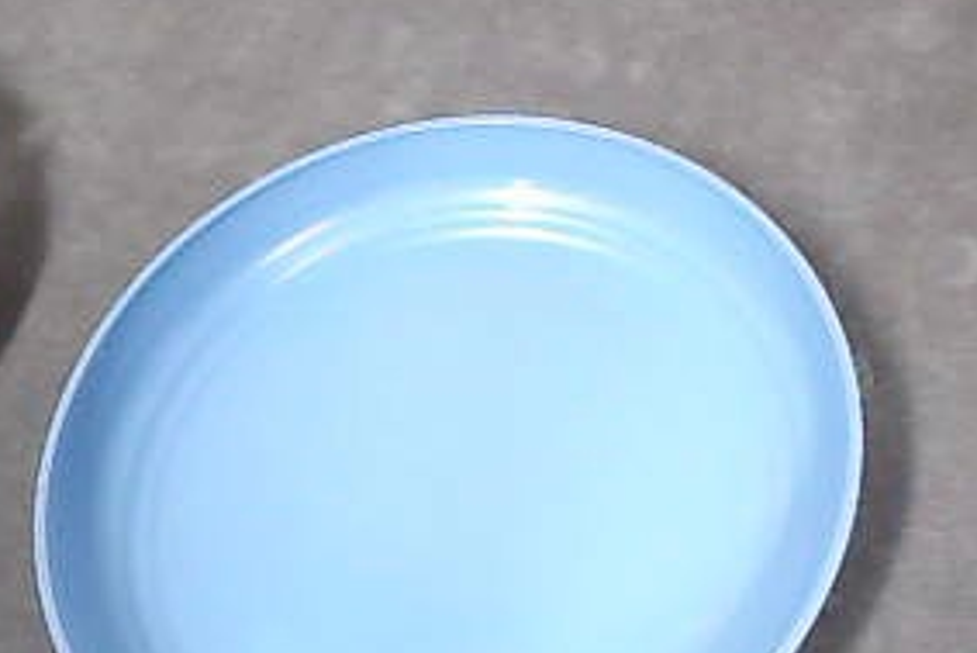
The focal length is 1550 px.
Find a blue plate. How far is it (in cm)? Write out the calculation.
Pixel: (447, 481)
Edge pixels: (39, 488), (854, 488)
Apparent size = 854 - 39 = 815 px
True size ~ 19.6 cm
Depth = focal length * true size / apparent size = 1550 * 19.6 / 815 = 37.3 cm
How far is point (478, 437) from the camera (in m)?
0.39
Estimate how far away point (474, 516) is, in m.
0.38
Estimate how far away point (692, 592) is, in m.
0.36
